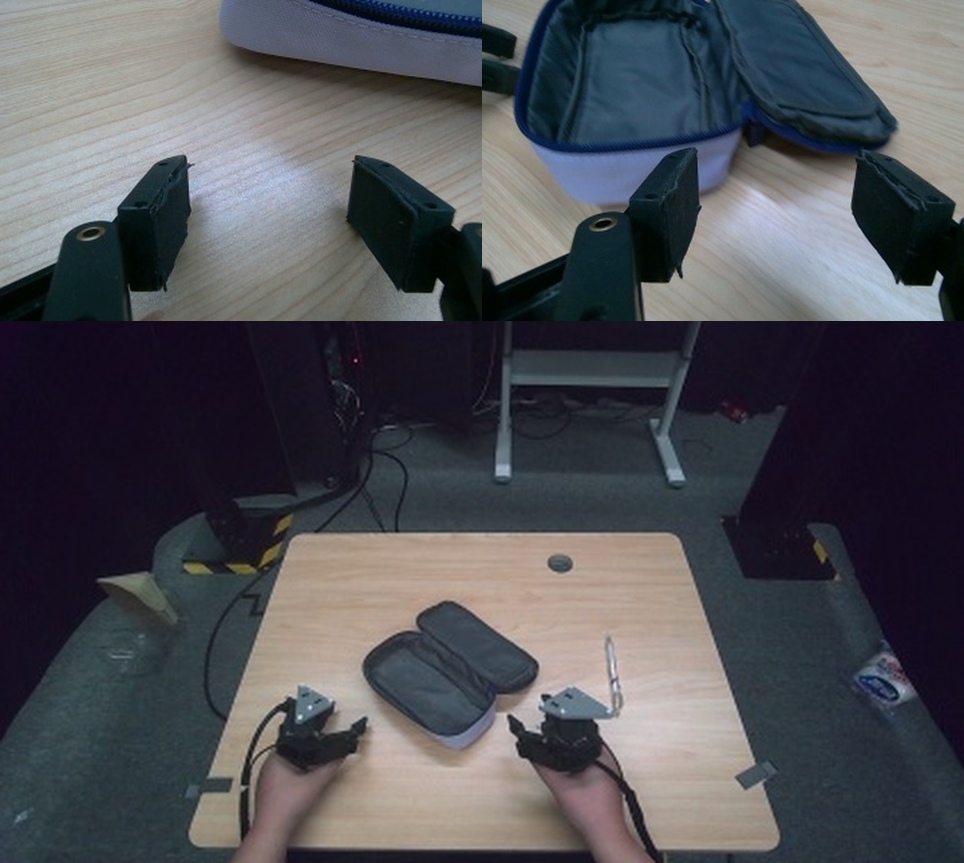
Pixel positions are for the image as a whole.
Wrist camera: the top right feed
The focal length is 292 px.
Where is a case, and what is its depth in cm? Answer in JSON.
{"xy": [635, 101], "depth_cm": 21.0}
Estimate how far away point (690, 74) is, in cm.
22.7
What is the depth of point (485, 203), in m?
0.171
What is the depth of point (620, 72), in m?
0.229
